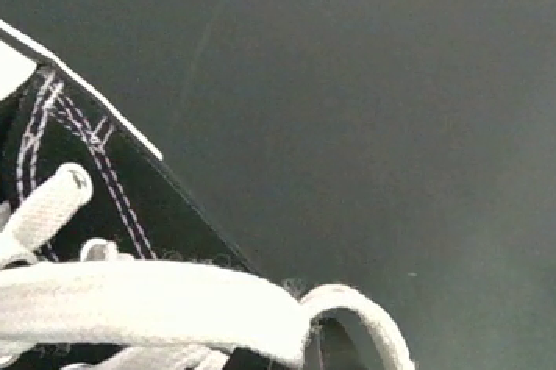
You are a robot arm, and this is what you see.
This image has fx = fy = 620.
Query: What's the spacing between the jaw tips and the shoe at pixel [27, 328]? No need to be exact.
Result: About 4 centimeters.
